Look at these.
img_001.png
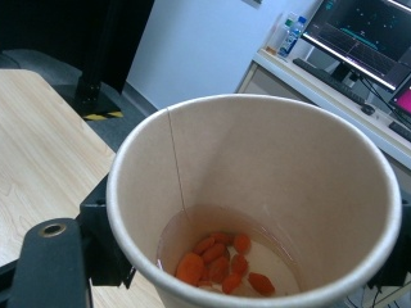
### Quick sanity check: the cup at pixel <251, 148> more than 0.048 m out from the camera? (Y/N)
Y

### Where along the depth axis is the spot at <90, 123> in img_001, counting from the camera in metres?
1.53

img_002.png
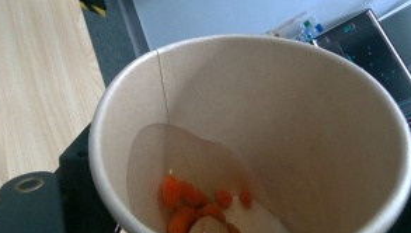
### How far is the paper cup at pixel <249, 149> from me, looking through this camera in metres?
0.13

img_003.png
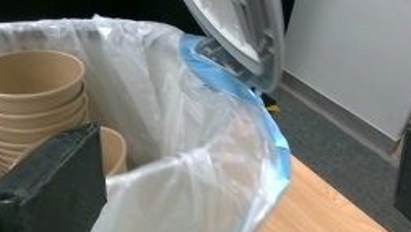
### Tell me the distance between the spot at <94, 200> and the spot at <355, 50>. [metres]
1.62

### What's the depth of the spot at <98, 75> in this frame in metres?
0.30

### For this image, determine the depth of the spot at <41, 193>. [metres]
0.07

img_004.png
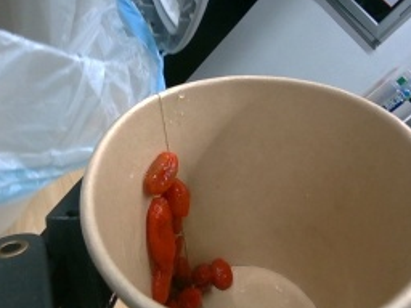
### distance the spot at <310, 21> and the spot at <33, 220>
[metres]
1.43

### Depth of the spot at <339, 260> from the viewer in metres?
0.11

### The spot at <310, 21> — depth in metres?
1.48

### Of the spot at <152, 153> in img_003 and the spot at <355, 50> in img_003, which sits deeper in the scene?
spot at <355, 50> in img_003

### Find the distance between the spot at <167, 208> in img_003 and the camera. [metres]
0.17

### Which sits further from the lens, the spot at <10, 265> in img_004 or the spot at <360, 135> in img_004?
spot at <360, 135> in img_004

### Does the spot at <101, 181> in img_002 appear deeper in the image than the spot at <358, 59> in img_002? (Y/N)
N

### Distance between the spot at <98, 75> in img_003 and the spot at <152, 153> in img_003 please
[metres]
0.08

